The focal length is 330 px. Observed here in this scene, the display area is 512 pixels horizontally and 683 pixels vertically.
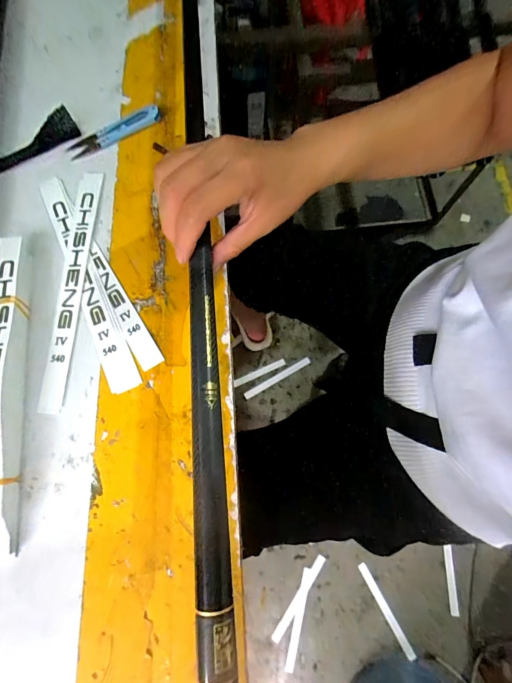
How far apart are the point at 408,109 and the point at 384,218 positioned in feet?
2.722

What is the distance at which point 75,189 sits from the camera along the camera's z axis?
0.326m

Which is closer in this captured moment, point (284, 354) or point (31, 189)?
point (31, 189)

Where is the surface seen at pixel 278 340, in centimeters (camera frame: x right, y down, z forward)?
(7.0, -0.5, 100.4)

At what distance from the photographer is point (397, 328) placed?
0.387 metres

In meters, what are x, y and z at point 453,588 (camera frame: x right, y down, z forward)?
(0.498, 0.624, 0.829)

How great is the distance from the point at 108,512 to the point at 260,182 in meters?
0.262

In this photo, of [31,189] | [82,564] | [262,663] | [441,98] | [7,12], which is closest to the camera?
[82,564]

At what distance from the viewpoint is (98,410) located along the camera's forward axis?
268 millimetres

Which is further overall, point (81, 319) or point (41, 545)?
point (81, 319)

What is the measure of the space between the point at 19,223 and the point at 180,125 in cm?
18.5

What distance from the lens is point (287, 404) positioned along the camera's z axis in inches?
38.34

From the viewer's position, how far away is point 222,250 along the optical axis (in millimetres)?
252

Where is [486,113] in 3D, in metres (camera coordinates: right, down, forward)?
(0.200, -0.198, 0.286)

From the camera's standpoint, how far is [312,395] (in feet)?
3.239

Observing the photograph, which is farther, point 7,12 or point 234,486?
point 7,12

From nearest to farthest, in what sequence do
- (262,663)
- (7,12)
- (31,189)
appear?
(31,189)
(7,12)
(262,663)

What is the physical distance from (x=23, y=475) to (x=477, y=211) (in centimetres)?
128.1

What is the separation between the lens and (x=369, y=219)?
103.2 cm

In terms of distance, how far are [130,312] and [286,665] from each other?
3.145 ft

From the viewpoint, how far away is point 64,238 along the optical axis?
1.024 feet

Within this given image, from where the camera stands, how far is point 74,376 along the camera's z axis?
27.6 centimetres

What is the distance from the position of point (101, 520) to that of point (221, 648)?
4.95 inches
